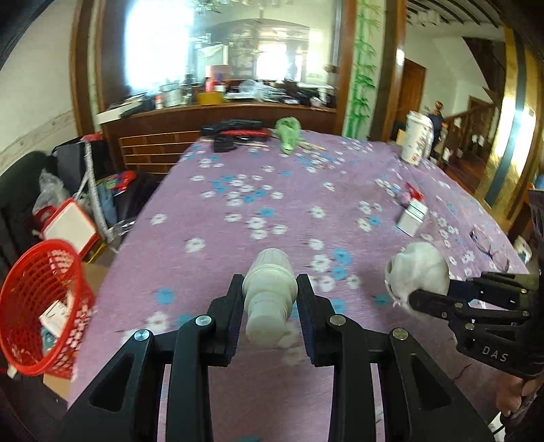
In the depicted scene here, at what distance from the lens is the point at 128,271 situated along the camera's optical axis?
211mm

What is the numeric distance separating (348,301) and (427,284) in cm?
9.7

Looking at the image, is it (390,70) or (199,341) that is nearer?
(199,341)

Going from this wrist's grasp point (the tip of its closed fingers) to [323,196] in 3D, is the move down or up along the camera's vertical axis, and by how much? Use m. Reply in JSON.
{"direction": "up", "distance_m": 0.089}

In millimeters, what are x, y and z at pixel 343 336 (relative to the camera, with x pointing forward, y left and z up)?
(68, -27, -42)

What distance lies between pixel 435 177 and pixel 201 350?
29.86 inches

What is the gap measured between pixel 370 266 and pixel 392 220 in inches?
5.41

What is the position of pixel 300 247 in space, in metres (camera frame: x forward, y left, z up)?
(0.269, -0.039, -0.027)

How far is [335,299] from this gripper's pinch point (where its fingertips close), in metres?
0.115

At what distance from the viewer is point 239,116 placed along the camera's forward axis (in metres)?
0.759

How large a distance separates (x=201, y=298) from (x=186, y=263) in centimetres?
5.4

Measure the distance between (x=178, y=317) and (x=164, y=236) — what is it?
0.415ft

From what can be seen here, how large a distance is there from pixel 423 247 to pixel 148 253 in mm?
304

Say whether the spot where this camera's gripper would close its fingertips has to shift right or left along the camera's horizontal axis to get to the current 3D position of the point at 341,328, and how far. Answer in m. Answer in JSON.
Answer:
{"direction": "right", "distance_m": 0.028}

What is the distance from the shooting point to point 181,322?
176 millimetres

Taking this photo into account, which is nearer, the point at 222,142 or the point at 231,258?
the point at 231,258

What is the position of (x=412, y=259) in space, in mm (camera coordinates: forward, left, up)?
(142, -116, -27)

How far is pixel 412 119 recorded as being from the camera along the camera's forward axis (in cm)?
50.2

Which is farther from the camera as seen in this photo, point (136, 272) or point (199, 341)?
point (136, 272)

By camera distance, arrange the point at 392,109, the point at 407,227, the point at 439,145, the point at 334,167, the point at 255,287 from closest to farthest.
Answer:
1. the point at 255,287
2. the point at 407,227
3. the point at 334,167
4. the point at 392,109
5. the point at 439,145

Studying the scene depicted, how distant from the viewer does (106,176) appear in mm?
897

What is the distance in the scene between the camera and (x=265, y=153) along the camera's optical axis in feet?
1.690

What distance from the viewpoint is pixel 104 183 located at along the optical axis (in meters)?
0.773

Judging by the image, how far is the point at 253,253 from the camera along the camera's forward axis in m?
0.254

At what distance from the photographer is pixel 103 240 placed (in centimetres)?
57.4

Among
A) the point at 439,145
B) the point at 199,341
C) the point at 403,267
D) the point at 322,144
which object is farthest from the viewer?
the point at 439,145

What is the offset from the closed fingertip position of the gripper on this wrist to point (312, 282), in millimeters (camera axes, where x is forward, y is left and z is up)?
(96, -47, -28)
